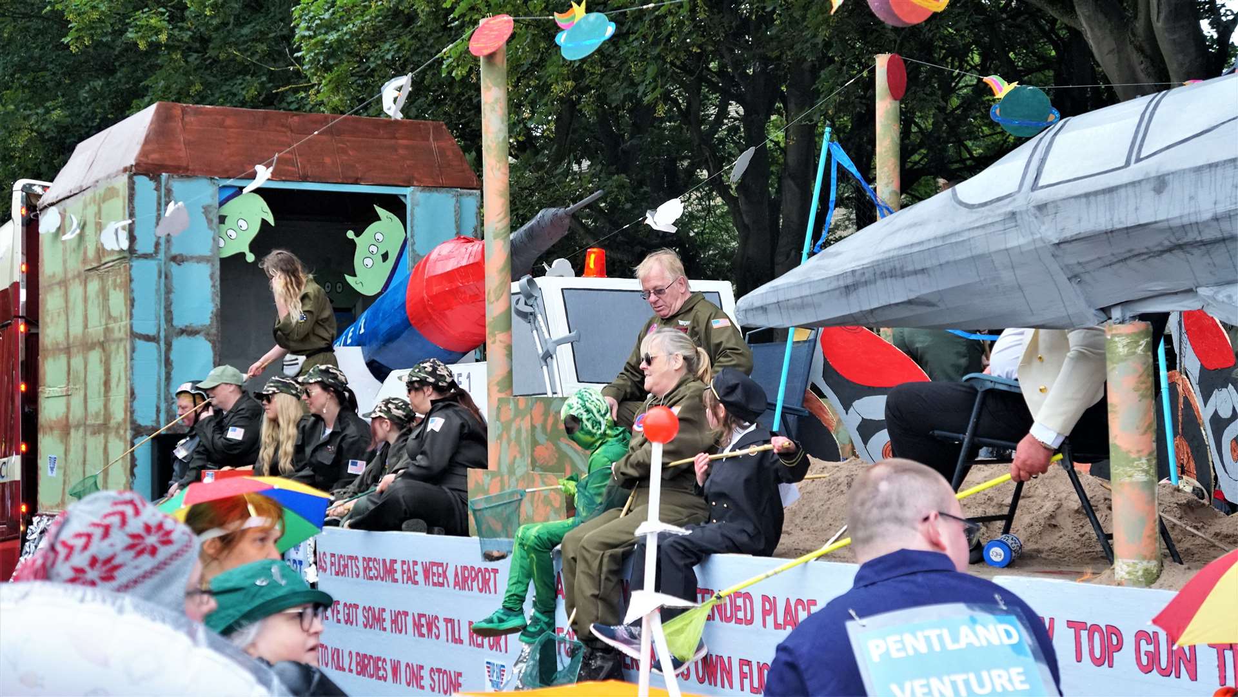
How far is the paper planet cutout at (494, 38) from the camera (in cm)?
1470.3
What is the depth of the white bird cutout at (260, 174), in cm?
2175.0
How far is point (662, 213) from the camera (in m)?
18.000
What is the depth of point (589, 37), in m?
15.359
